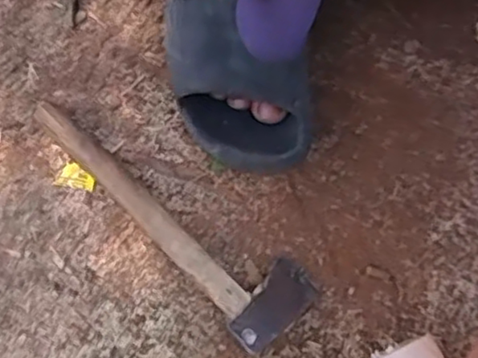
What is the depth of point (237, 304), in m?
0.50
